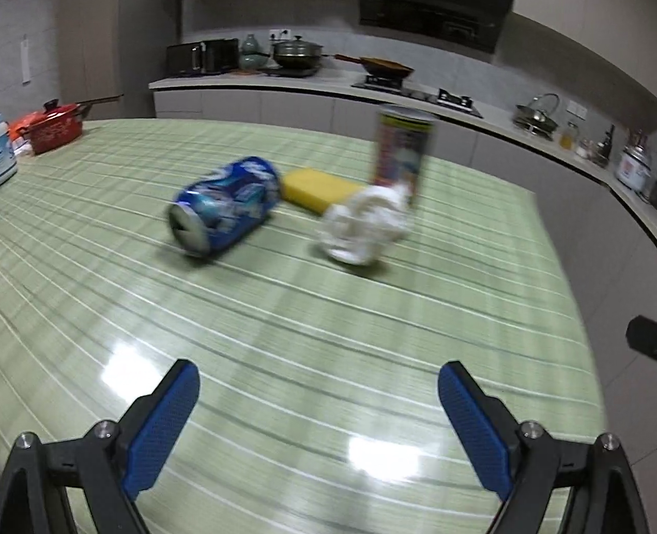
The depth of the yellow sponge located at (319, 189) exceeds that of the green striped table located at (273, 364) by 14 cm.
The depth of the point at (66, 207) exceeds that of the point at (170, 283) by 8 cm.
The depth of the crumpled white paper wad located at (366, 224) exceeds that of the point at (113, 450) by 21 cm.
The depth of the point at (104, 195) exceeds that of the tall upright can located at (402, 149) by 8 cm.
